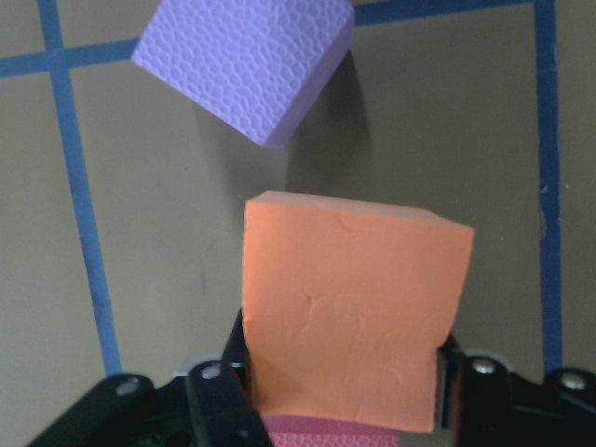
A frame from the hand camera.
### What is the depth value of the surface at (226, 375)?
11 cm

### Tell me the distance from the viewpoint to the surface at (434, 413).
13 cm

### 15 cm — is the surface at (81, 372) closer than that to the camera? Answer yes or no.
no

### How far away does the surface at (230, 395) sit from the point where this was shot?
10 cm

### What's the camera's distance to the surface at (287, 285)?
13 cm

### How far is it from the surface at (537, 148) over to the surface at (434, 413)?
15 cm

